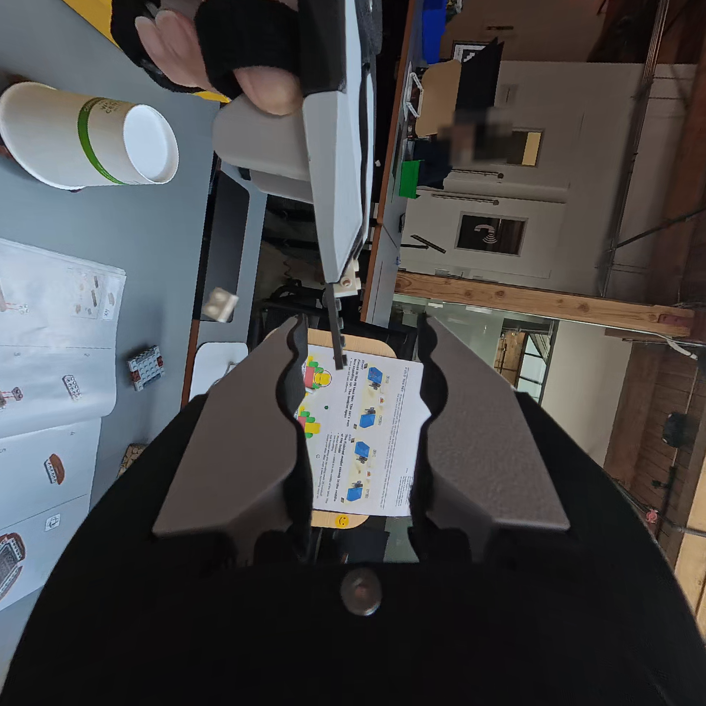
Question: Which is closest to the camera between point x=457, y=319 and point x=534, y=522? Tell me briefly.
Answer: Point x=534, y=522, I think.

Question: Which is closest to the camera between point x=472, y=491 and point x=654, y=291? Tell me briefly.
Answer: Point x=472, y=491, I think.

Question: Which is closest to the camera between point x=101, y=531 and point x=603, y=217? Tell me briefly.
Answer: Point x=101, y=531, I think.

Question: Estimate depth: point x=587, y=216. Round it. Answer in a sentence.
Answer: It's about 4.2 metres away.

